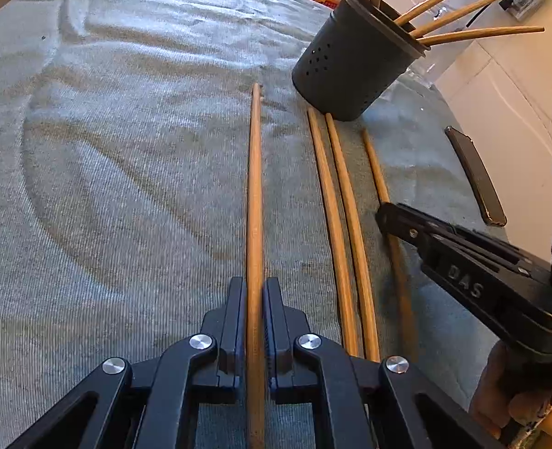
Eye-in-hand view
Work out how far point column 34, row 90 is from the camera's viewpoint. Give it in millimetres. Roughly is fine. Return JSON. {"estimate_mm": 116}
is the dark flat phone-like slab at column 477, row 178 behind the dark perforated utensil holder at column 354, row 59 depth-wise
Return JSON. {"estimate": true}
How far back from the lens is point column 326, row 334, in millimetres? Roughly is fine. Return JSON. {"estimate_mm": 139}
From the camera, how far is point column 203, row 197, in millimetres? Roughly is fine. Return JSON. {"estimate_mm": 142}
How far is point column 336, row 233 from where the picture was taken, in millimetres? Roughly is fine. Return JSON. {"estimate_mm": 165}
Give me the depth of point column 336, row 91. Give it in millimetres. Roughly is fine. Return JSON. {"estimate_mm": 203}
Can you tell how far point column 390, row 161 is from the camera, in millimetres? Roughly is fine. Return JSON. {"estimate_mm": 237}
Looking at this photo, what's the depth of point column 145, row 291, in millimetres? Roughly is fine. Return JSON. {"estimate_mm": 110}
